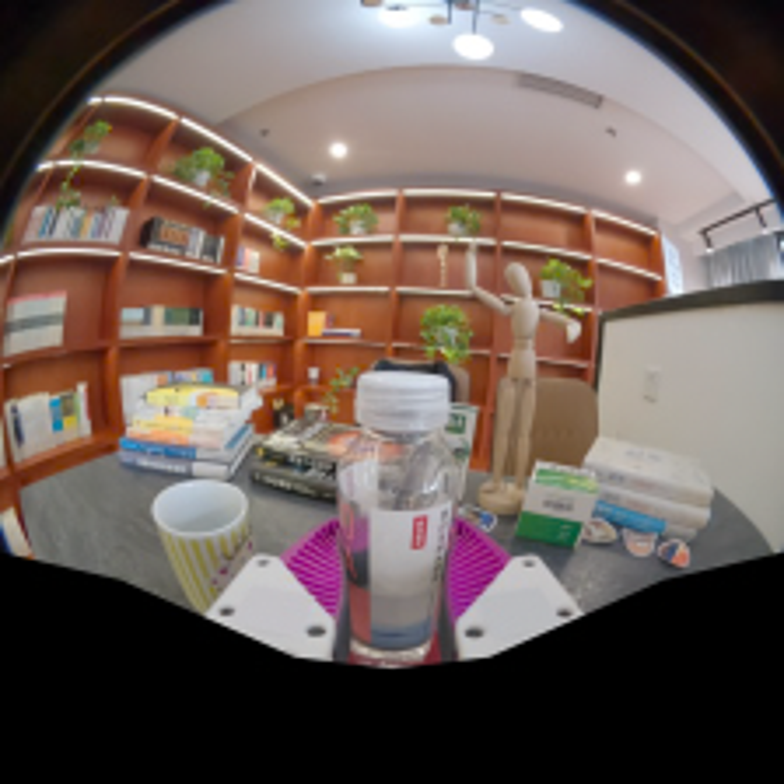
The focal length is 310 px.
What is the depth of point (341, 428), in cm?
55.2
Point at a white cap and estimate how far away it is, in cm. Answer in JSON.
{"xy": [393, 400], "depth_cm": 9.9}
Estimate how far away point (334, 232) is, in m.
2.503
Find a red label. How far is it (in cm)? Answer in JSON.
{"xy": [421, 523], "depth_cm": 9.7}
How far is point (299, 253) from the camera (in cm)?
255.9
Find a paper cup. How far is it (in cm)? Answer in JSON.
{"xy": [201, 523], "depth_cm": 20.1}
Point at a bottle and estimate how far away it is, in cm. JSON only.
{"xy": [397, 484], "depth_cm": 9.7}
